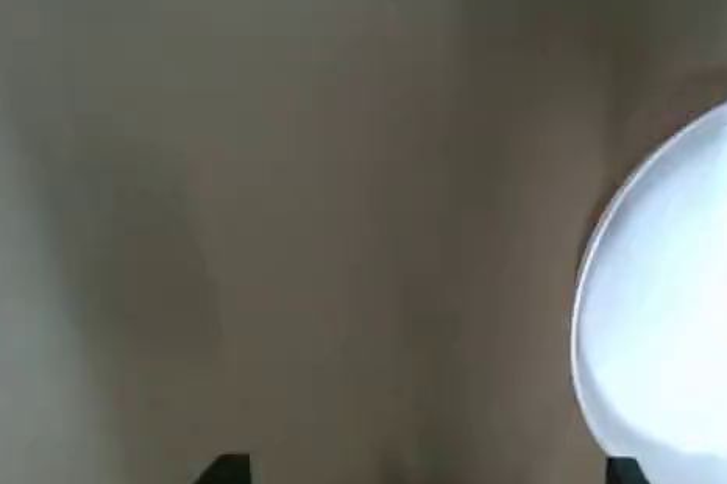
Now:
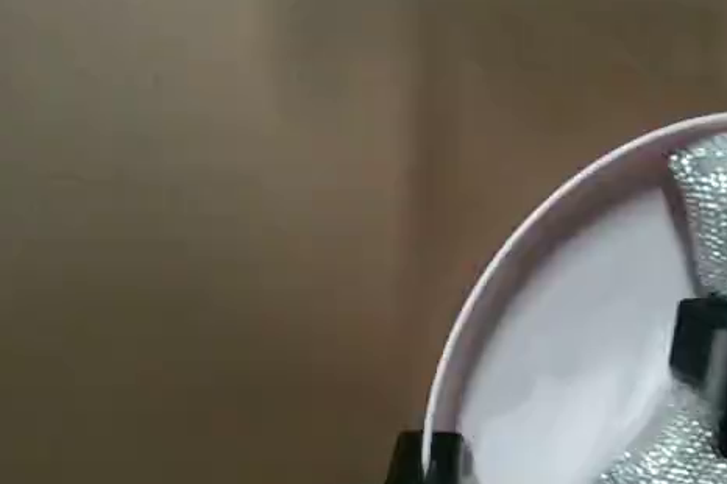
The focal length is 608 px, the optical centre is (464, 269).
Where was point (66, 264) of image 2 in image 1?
[379, 176]
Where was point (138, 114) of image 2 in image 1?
[416, 79]
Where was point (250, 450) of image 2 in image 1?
[482, 285]
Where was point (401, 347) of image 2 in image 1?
[570, 216]
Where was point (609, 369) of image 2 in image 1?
[700, 223]
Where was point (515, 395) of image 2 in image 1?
[642, 243]
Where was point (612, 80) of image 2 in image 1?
[704, 27]
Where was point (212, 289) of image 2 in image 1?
[460, 186]
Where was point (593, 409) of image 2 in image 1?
[690, 250]
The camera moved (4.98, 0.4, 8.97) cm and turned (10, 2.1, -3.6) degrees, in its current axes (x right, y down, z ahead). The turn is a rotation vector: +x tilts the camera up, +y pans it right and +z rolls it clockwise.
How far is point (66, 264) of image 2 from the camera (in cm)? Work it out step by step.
Same point in image 1: (379, 176)
Lens distortion: small
Corrected for the turn = (379, 176) rotated by (-10, -2.1, 3.6) degrees = (360, 277)
Disparity in x = 360 - 66 = 294 px
Pixels from centre = 360 - 464 = -104 px
Depth = (focal length × move right - pixels from centre × move ahead) / disparity = (608 × 4.98 - (-104) × 8.97) / 294 = (3027.84 - (-932.88)) / 294 = 3960.72 / 294 = 13.5 cm
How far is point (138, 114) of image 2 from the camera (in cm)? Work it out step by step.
Same point in image 1: (416, 79)
Lens distortion: small
Corrected for the turn = (416, 79) rotated by (-10, -2.1, 3.6) degrees = (404, 187)
Disparity in x = 404 - 138 = 266 px
Pixels from centre = 404 - 464 = -60 px
Depth = (focal length × move right - pixels from centre × move ahead) / disparity = (608 × 4.98 - (-60) × 8.97) / 266 = (3027.84 - (-538.2)) / 266 = 3566.04 / 266 = 13.4 cm
